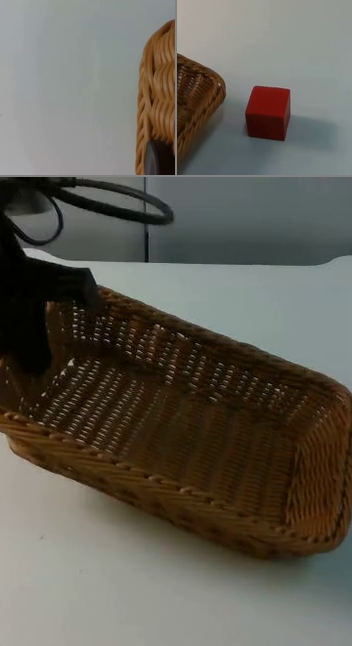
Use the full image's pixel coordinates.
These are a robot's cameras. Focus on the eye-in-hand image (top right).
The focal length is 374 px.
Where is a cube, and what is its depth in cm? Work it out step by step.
Position in the image: (268, 112)
Opposite edges: (264, 138), (271, 87)
Span in the image = sqrt((271 - 264)^2 + (138 - 87)^2) = 51 px
True span ≈ 6.9 cm
Distance = focal length * true span / span in the image = 374 * 6.9 / 51 = 50.6 cm
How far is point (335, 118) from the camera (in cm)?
52.0
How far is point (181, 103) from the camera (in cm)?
52.5
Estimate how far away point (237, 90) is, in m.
0.56
